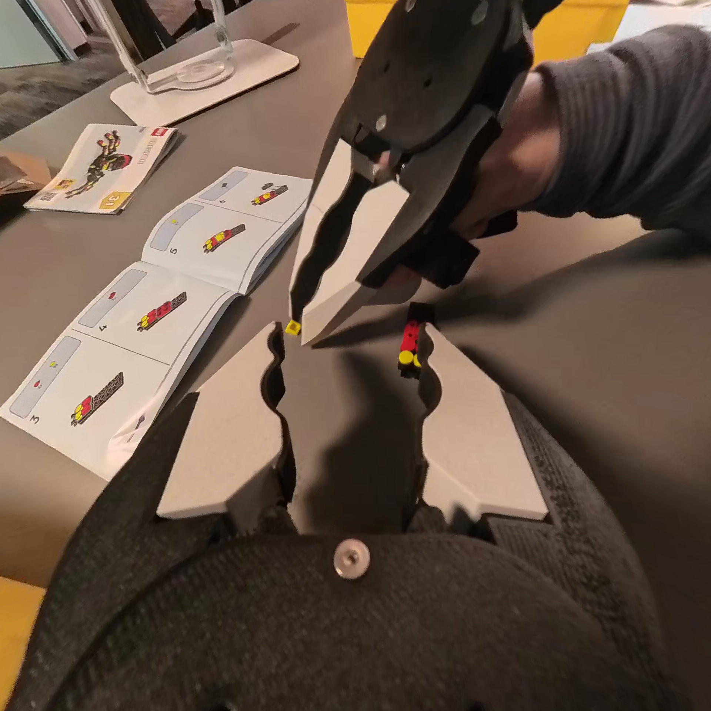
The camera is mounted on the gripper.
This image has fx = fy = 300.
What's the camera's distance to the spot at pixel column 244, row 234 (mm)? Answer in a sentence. In this image, the depth of the spot at pixel column 244, row 234 is roughly 230 millimetres.
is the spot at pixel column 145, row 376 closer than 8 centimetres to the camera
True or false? False.
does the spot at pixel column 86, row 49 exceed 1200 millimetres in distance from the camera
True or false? True.
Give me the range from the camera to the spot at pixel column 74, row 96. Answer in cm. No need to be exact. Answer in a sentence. The spot at pixel column 74, row 96 has a depth from the camera of 232 centimetres.
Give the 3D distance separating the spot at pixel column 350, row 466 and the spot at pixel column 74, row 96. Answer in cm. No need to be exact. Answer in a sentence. The Euclidean distance from the spot at pixel column 350, row 466 to the spot at pixel column 74, row 96 measures 370 centimetres.
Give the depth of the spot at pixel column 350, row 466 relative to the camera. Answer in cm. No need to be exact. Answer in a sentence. The camera sees the spot at pixel column 350, row 466 at a depth of 15 centimetres.
